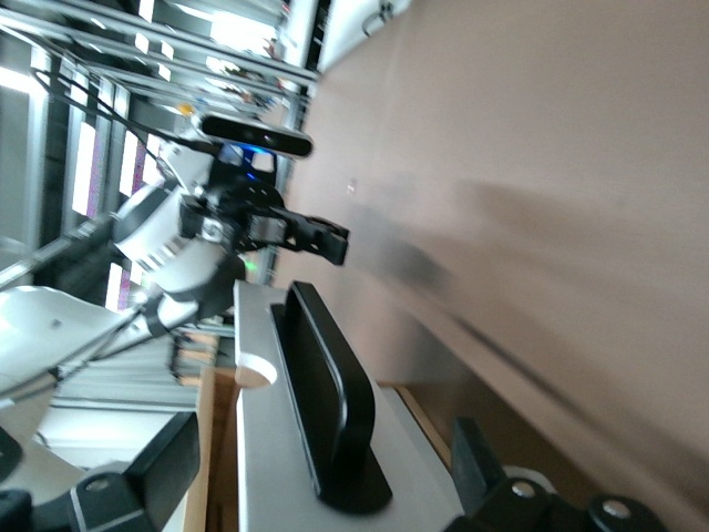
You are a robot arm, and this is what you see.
Please tell me the depth of point (401,480) as seen from the camera.
19.1cm
How far away from the viewer does point (383,236) sit?
57.9cm
Find the difference in distance from the camera, point (442,365) versus point (145,452).
27.7cm
